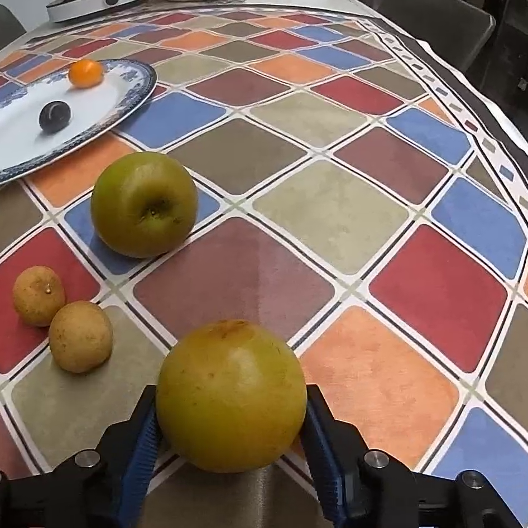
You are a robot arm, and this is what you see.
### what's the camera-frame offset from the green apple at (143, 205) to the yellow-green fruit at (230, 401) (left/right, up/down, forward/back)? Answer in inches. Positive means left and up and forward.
(-1.4, -2.5, -1.8)

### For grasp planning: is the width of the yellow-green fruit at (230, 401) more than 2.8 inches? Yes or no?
No

